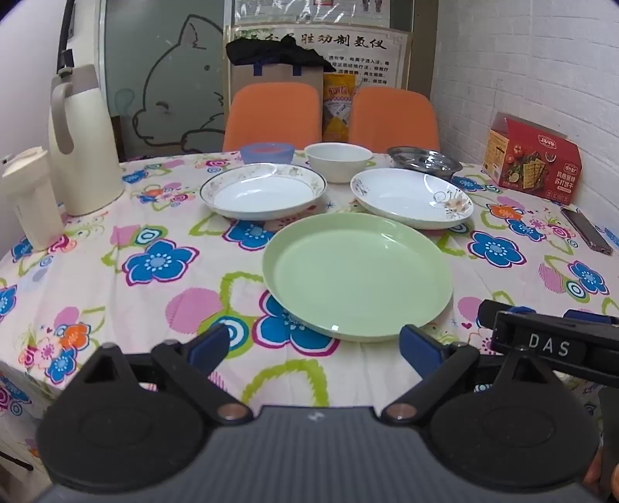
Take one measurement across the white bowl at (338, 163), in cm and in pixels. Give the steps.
Physical size ~ 9.1 cm
Edges: (309, 162), (367, 162)
Size in pixels = 367 - 309 = 58 px
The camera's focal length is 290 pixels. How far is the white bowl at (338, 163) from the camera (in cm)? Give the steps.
Depth = focal length * physical size / size in pixels = 290 * 9.1 / 58 = 45.5 cm
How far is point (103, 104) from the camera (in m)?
0.329
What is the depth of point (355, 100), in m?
0.956
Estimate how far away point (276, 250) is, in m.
0.287
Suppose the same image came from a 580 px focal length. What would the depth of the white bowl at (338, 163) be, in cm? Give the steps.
Depth = focal length * physical size / size in pixels = 580 * 9.1 / 58 = 91.0 cm
